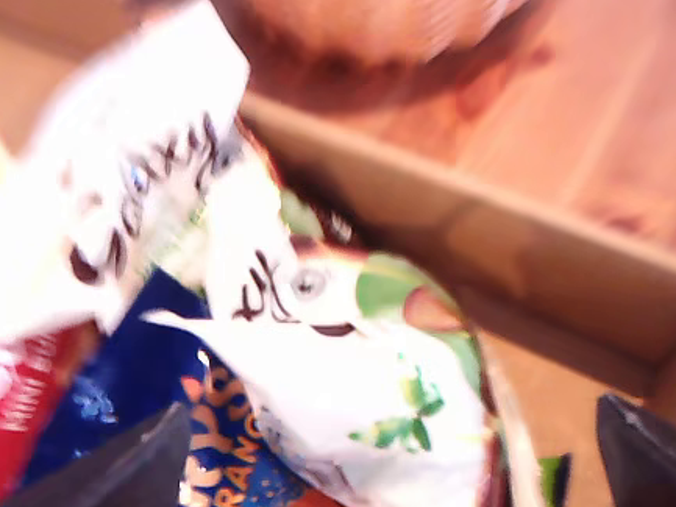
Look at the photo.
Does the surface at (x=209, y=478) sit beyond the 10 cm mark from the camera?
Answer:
yes
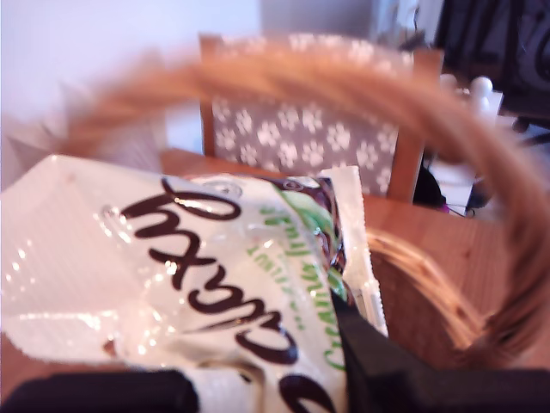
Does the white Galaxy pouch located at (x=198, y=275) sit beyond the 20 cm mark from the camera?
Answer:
no
